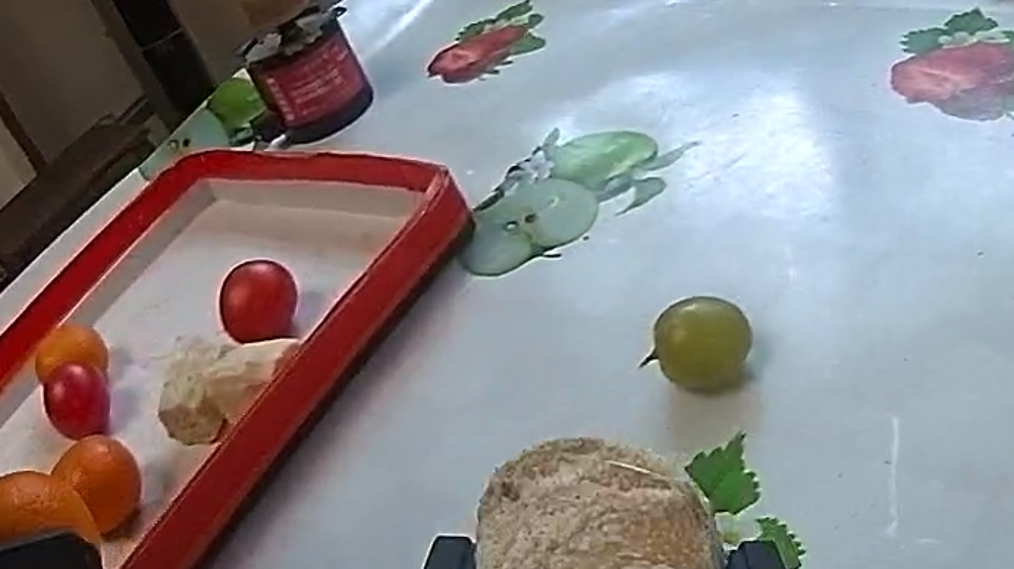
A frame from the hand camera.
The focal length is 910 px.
Operator: Viewing this image upside down (turned, not mirrored), which side of the orange @ x=25, y=503 is the beige cut chunk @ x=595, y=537 on, left or right?
Robot: left
Operator: Considering only the green grape @ x=702, y=338 and the beige cut chunk, is the beige cut chunk in the foreground or the background?
Robot: the foreground
Operator: From the camera's view, to catch the orange @ x=25, y=503 before it topples sideways into the green grape @ x=702, y=338, put the support on its right or left side?
Robot: right
